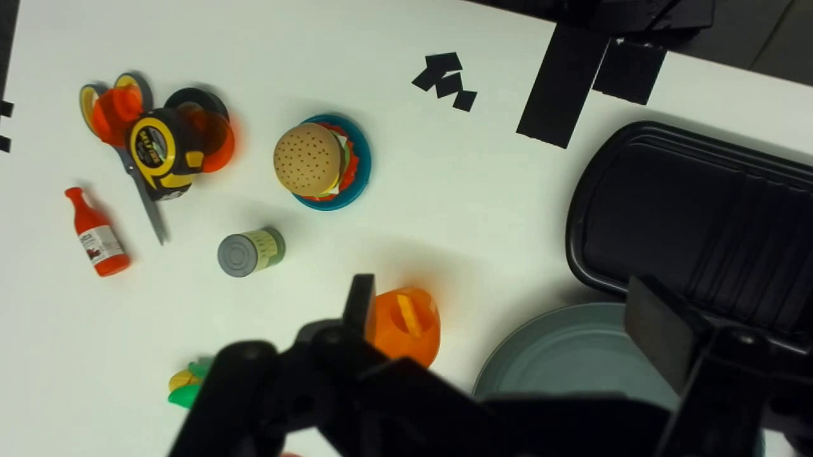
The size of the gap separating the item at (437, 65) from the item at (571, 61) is 7.1 cm.
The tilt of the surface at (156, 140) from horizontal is 8°.
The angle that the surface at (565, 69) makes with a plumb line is 90°.
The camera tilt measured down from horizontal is 76°.
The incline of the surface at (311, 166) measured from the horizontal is 12°.
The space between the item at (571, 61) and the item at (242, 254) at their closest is 26.9 cm.
